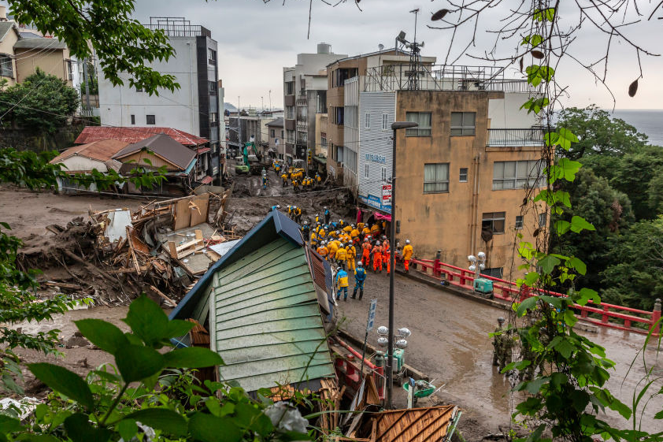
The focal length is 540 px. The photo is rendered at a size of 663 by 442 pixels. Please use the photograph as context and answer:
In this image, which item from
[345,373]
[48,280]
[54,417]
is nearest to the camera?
[54,417]

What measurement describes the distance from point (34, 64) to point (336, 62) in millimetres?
27014

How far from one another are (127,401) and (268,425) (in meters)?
0.87

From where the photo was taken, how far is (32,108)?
115ft

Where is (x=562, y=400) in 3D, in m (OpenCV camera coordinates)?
(1.37, 1.06, 3.18)

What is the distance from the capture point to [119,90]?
38.7 metres

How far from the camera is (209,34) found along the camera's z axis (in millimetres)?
40942

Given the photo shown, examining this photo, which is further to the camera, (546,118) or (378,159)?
(378,159)

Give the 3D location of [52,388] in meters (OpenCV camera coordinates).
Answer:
(-0.67, 0.40, 1.31)

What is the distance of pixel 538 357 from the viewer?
3396 mm

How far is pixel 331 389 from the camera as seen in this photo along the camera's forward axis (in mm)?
8653

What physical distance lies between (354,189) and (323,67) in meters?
33.8

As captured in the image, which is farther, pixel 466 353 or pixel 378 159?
pixel 378 159

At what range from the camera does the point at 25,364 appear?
1.37 m

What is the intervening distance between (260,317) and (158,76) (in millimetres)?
5044

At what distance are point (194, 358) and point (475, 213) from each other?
28.1 meters

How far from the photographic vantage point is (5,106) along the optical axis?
34983 mm

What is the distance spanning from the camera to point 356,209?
3066 centimetres

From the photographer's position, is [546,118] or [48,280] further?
[48,280]

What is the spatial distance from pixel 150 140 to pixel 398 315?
21.2 metres

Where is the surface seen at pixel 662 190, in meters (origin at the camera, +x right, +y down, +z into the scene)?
(21.37, -1.98, 34.62)

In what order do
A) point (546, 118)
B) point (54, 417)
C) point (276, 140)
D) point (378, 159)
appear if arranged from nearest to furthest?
point (54, 417)
point (546, 118)
point (378, 159)
point (276, 140)

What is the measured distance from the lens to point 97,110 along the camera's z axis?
4161cm
